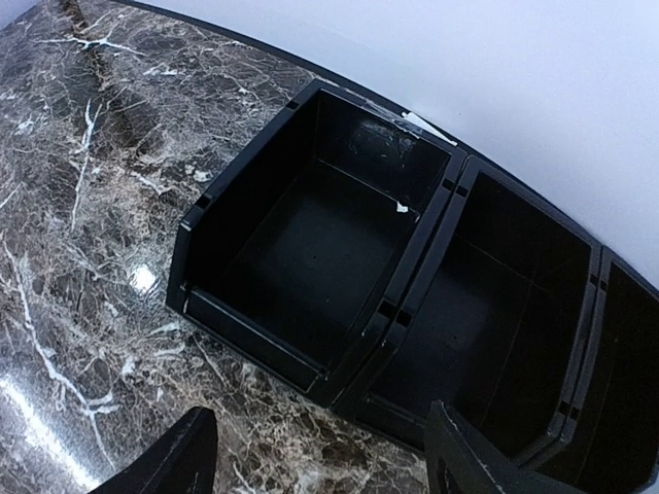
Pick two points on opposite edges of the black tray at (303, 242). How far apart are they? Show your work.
True span ≈ 11.8 cm
Edges: (225, 171), (405, 286)
Apparent span = √((405 − 225)² + (286 − 171)²) = 214 px
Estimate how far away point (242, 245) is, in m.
0.256
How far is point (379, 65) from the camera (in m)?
0.332
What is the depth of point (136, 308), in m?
0.234
